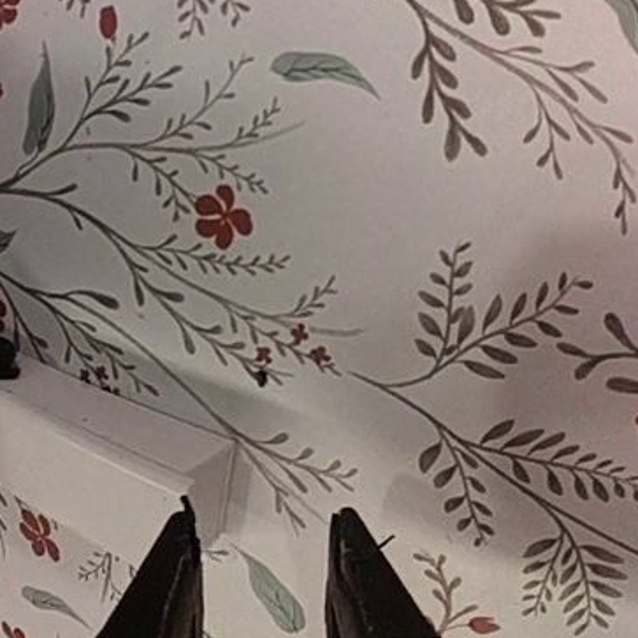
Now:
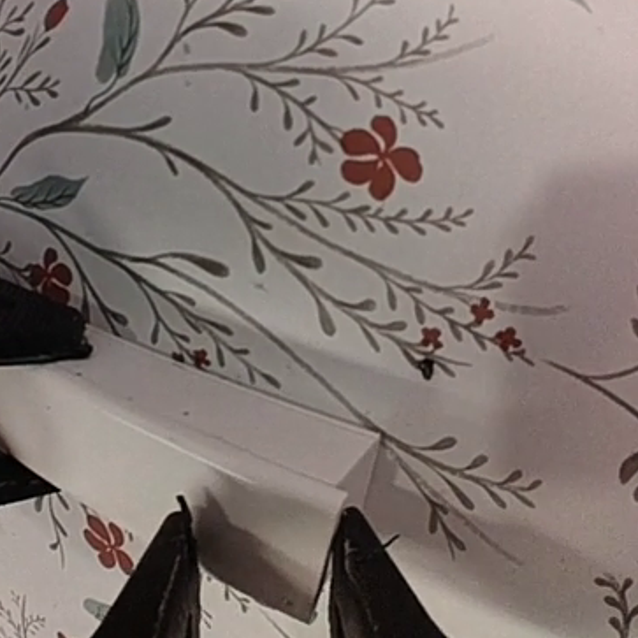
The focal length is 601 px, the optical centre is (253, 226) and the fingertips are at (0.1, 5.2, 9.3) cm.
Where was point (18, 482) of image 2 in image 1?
out of view
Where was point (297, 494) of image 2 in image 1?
[165, 484]
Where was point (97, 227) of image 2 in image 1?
[24, 270]
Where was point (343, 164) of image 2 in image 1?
[197, 222]
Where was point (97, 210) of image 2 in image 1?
[24, 256]
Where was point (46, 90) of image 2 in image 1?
out of view
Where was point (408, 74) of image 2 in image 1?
[243, 152]
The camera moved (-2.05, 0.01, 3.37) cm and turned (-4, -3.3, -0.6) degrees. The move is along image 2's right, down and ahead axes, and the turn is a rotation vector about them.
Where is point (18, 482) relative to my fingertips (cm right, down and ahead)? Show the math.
Match in image 1: out of view, so can't triangulate
Estimated depth ≈ 11.9 cm
Right of the camera ≈ -5.3 cm
Down from the camera ≈ 5.7 cm
From the fingertips = (right, down, depth) - fingertips = (-5.3, 5.7, 11.9) - (0.1, 5.2, 9.3) = (-5.4, 0.5, 2.6) cm
Would the fingertips close on that exact spot? no
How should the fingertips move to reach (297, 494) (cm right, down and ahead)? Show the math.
Match in image 1: (165, 484)
Lens distortion: too large to triangulate
Estimated depth ≈ 8.4 cm
Right of the camera ≈ 0.7 cm
Down from the camera ≈ 4.0 cm
From the fingertips = (right, down, depth) - fingertips = (0.7, 4.0, 8.4) - (0.1, 5.2, 9.3) = (0.6, -1.2, -0.9) cm
Would the fingertips close on that exact spot? maybe
